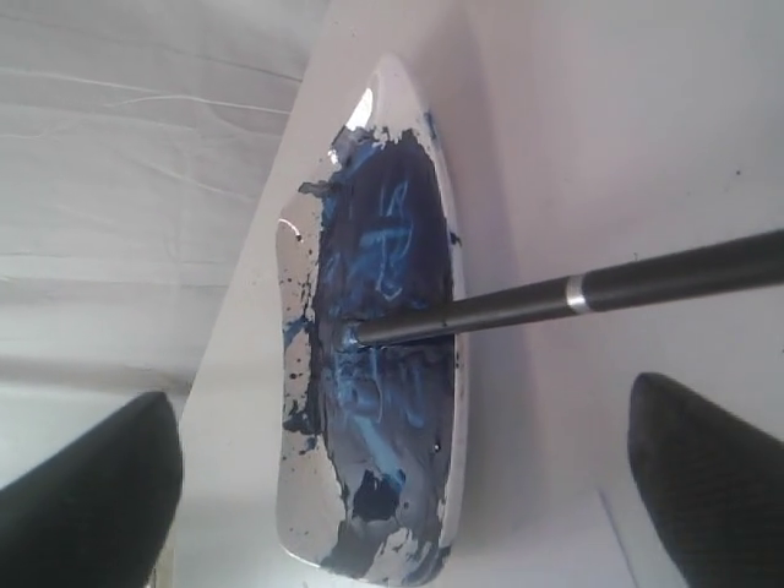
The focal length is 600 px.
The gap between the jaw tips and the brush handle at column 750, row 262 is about 6.9 cm.
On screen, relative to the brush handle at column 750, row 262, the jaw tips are lower.
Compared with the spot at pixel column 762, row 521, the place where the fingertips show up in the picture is higher.
